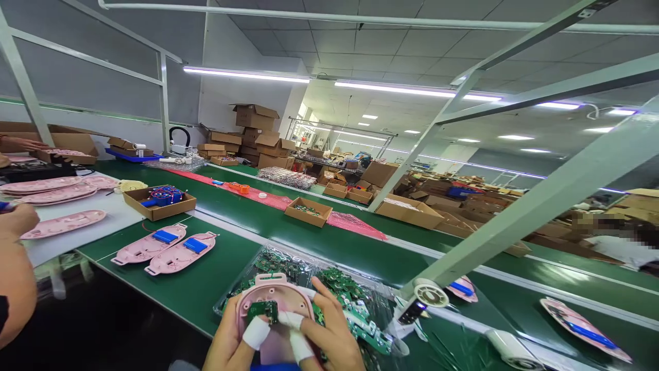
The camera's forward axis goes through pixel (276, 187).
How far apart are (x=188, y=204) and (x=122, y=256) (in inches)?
11.77

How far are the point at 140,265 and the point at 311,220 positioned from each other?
65.0 cm

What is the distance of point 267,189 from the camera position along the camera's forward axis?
1.464 metres

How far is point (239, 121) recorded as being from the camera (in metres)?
2.794

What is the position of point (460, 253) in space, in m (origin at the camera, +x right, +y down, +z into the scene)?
(0.445, 0.212, 0.391)

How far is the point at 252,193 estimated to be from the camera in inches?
39.77

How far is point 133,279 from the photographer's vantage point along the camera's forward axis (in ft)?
1.318

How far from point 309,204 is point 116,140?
1560mm

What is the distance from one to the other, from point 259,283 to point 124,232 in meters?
0.594

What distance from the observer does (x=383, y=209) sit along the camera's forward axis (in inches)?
44.64

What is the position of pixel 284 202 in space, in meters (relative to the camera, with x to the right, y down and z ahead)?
(0.047, 0.126, 0.981)

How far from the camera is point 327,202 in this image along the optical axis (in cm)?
138.7

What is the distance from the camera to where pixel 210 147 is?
1.587 m

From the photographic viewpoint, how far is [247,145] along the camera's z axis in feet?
9.152

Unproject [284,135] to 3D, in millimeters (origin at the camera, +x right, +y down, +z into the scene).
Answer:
(196, -1632, 3930)

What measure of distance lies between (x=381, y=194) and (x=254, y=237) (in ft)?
3.113

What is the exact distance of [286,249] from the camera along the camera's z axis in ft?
1.905
